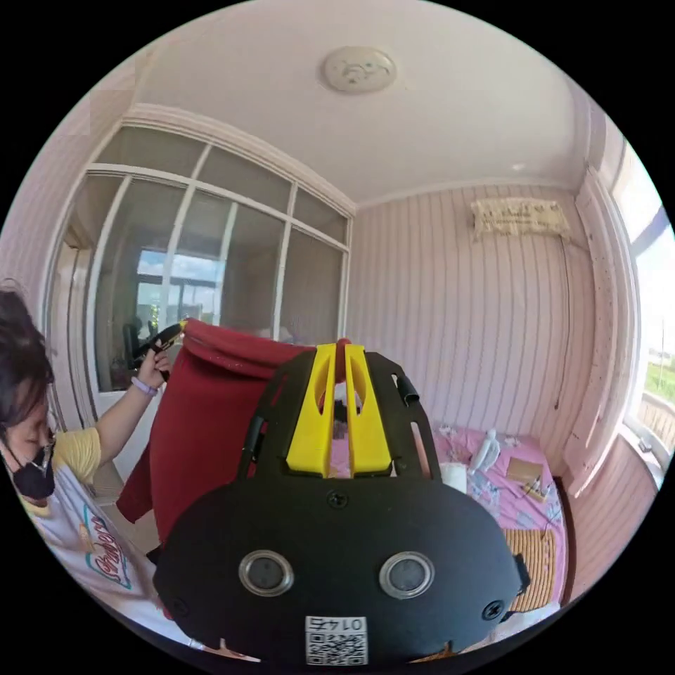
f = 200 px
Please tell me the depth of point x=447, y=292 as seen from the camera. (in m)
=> Roughly 1.735 m.
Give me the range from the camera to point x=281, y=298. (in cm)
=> It's 190.2 cm away.
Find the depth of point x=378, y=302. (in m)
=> Around 2.224 m.
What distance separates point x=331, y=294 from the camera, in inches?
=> Looks like 95.0 in.
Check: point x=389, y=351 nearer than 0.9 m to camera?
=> No
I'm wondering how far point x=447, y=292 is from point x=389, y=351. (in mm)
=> approx 871 mm
